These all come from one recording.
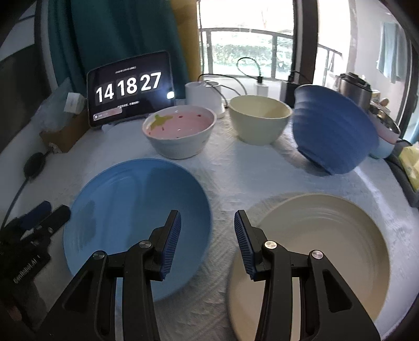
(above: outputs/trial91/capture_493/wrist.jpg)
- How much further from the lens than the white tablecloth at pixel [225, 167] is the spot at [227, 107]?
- It's 157 millimetres farther away.
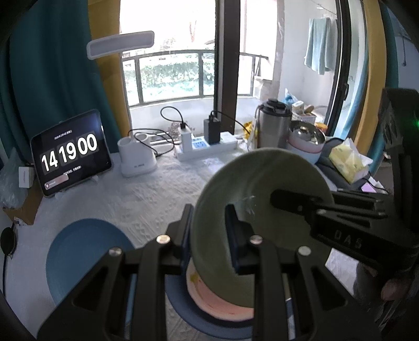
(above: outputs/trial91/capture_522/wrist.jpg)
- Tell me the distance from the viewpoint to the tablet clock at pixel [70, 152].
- I'd estimate 310 millimetres.
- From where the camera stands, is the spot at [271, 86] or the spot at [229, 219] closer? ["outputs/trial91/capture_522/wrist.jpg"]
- The spot at [229, 219] is closer.
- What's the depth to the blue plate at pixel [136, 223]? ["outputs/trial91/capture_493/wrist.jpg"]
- Close to 175 millimetres.
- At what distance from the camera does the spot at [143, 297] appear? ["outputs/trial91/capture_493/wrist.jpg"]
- It's roughly 43 millimetres from the lens.
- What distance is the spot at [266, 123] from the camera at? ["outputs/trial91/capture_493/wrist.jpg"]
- The spot at [266, 123] sits about 228 millimetres away.
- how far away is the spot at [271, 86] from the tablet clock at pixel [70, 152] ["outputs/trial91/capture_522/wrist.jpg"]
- They're about 2309 millimetres apart.
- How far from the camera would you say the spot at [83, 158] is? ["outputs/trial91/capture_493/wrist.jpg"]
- Roughly 274 millimetres from the viewpoint.
